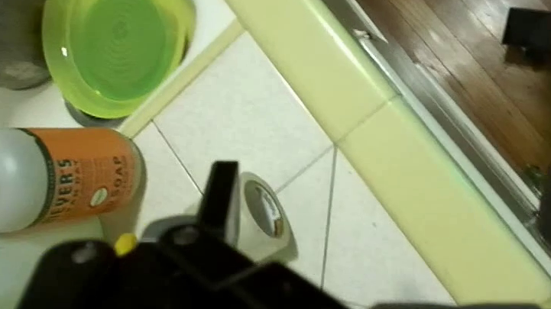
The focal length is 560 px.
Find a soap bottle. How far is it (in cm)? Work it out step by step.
Position in the image: (42, 177)
Endpoints: (0, 129), (8, 232)
Span in the image = sqrt((8 - 0)^2 + (232 - 129)^2) = 103 px
Actual span: about 6.5 cm
Distance from the camera = focal length * actual span / span in the image = 560 * 6.5 / 103 = 35.3 cm
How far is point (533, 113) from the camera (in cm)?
119.2
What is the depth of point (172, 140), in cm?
44.3
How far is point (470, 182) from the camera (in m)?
0.360
